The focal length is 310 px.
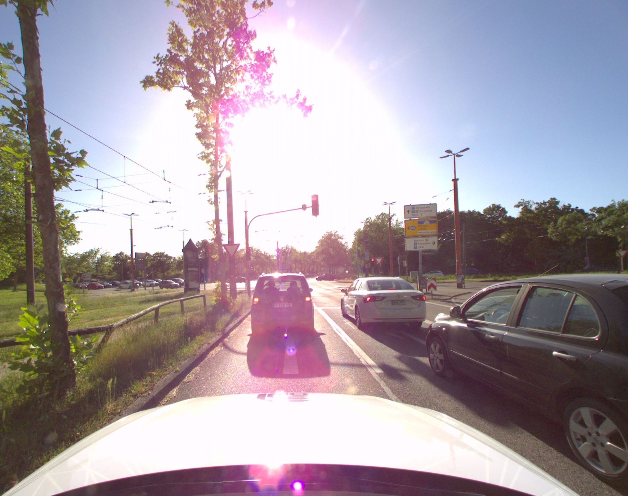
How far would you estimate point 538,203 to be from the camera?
228ft

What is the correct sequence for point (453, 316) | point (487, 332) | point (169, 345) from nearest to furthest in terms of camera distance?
point (487, 332)
point (453, 316)
point (169, 345)

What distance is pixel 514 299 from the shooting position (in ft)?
11.7

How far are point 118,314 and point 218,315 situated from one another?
6000 mm

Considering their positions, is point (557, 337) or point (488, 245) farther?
point (488, 245)

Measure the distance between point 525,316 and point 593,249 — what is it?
75377 millimetres

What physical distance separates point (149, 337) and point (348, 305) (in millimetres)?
6795

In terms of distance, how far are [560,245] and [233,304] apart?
72381 mm

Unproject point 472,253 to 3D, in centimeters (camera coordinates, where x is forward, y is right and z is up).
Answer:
(6817, 3155, -143)

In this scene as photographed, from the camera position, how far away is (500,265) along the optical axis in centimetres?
6661

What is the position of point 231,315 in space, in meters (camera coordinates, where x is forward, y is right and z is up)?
(10.58, -2.95, -2.34)

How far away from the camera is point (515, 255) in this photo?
67292 mm

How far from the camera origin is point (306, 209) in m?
17.4

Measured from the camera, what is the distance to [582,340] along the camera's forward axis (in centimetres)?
275

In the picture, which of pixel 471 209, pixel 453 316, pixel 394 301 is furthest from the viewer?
pixel 471 209

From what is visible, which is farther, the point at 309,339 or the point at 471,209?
the point at 471,209

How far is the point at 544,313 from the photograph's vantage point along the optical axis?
354 centimetres

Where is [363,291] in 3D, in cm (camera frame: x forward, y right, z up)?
(887, 132, -122)

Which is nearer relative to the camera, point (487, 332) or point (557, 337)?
point (557, 337)

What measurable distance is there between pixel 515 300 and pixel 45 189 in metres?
5.37

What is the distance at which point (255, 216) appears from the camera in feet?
58.7

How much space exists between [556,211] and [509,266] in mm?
12152

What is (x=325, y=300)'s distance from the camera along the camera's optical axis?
19459mm
